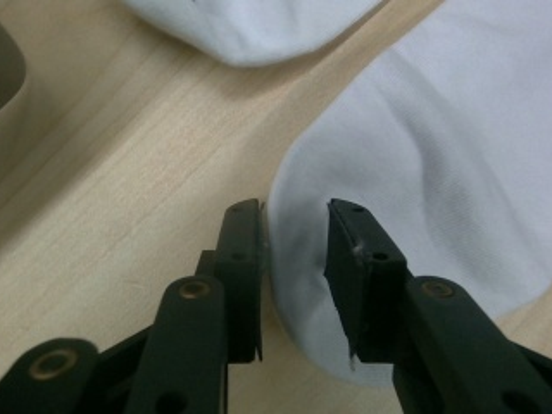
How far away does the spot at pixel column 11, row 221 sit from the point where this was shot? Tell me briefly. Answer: The depth is 10.5cm.
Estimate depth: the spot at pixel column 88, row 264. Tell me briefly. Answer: Close to 10.7cm.
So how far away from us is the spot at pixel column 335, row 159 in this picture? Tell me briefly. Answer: It's roughly 9.9cm from the lens.
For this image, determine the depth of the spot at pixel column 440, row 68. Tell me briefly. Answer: About 12.1cm from the camera.
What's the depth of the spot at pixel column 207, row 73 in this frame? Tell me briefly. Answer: Approximately 11.2cm.
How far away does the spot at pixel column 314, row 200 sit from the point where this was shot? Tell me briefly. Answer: It's 9.8cm away.
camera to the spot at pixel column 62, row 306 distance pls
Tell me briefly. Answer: Maybe 10.6cm.
